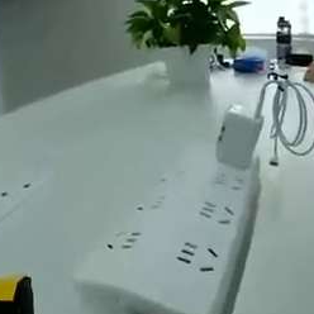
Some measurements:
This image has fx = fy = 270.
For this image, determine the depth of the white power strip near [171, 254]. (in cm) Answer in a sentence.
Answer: Its depth is about 15.3 centimetres.
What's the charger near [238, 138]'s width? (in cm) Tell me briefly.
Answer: About 3.6 centimetres, judging by the image.
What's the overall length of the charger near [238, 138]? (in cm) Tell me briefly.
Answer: close to 5.4 centimetres
